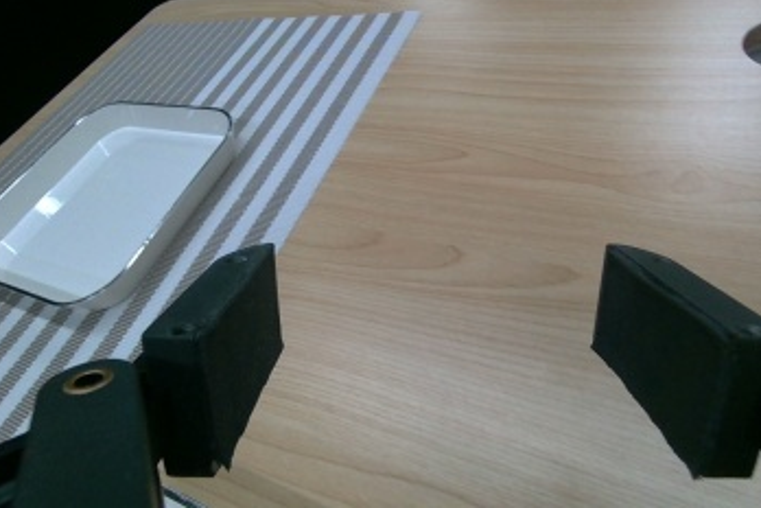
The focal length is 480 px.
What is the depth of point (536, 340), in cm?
18.5
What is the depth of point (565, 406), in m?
0.168
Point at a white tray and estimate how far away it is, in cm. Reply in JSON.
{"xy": [66, 239], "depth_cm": 29.9}
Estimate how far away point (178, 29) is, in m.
0.451
